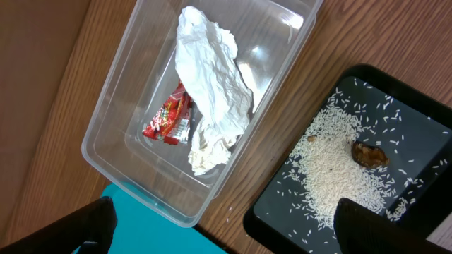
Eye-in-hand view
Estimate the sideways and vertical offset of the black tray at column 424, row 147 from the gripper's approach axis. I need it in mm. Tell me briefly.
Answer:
It's 255mm right and 74mm down in the gripper's frame.
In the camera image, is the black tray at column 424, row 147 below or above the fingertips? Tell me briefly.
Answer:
The black tray at column 424, row 147 appears above the fingertips in the camera image.
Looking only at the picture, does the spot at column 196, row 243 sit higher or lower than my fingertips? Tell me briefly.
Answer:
The spot at column 196, row 243 is lower in the picture.
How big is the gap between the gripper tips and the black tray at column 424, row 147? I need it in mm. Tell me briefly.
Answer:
Measured from the fingertips, the black tray is 322mm away.
